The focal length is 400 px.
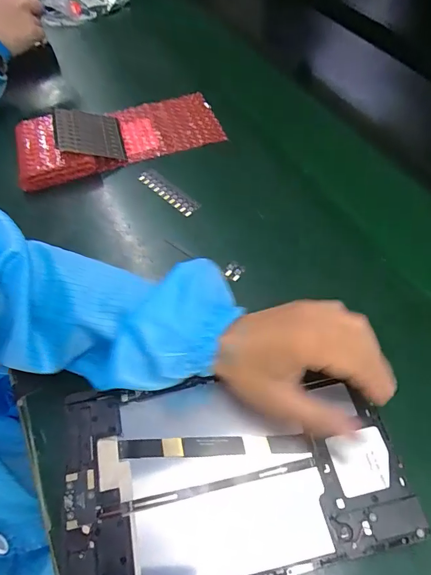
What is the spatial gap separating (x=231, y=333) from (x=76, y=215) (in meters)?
0.315

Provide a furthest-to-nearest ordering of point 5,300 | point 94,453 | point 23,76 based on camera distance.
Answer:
point 23,76, point 5,300, point 94,453

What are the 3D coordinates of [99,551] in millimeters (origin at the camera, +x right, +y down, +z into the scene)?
(-79, 178, 262)

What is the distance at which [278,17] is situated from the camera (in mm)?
860

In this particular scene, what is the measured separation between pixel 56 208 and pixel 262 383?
14.62 inches

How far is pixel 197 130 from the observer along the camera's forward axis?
1.838ft

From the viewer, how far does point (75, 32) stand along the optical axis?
2.623 ft

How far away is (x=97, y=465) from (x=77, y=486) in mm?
20

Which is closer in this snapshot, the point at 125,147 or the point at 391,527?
the point at 391,527

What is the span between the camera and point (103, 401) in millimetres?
324

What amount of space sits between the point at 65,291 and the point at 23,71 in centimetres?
56.9

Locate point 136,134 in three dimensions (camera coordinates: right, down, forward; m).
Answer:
(-0.111, -0.212, 0.567)

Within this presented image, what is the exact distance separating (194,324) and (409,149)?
30.45 inches

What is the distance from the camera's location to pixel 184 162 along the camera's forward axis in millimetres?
537

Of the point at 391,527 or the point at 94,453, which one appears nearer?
the point at 391,527

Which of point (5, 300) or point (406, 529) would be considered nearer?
point (406, 529)

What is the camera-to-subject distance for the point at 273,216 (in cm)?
47.6

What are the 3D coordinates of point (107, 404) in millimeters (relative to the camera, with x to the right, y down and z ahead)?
(-89, 96, 322)

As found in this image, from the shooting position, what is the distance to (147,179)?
0.511 meters

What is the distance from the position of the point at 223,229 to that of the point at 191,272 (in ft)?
0.675

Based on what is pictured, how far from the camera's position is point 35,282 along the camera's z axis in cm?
32.6

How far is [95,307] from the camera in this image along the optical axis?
0.311 metres

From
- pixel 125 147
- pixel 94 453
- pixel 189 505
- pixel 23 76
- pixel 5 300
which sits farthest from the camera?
pixel 23 76
